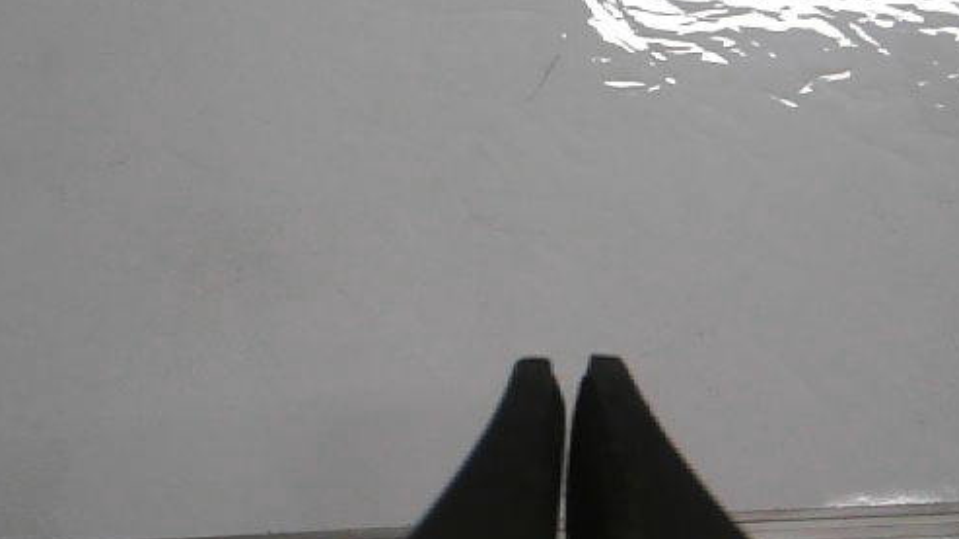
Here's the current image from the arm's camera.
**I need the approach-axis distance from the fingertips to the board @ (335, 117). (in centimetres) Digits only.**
17.2

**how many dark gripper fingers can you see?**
there are two dark gripper fingers.

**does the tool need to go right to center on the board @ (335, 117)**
no

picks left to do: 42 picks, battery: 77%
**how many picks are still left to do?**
42 picks

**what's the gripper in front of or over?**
a shiny grey-white surface

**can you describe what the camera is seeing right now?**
the view is mostly a plain, glossy grey-white surface with a few faint marks and scuffs. bright light is reflecting off it in the upper right, and the dark gripper jaws poke in from the bottom. there are no loose objects lying on the surface.

